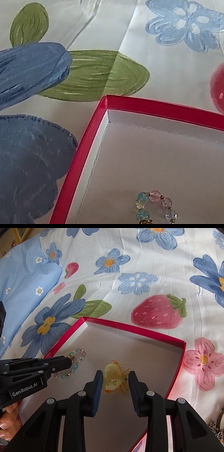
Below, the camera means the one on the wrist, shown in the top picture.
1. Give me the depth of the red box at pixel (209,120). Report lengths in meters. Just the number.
0.17
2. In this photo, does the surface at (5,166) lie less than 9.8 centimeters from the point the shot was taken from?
No.
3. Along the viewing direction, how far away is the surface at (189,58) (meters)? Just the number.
0.25
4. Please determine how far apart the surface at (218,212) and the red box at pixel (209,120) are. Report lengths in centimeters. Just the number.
7
